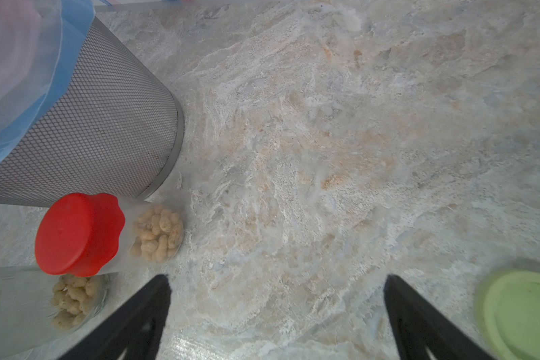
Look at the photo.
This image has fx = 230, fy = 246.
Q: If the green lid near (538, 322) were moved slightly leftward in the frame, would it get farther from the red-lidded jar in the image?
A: no
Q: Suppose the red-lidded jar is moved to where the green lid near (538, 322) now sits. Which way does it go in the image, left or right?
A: right
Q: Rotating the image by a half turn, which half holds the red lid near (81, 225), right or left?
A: right
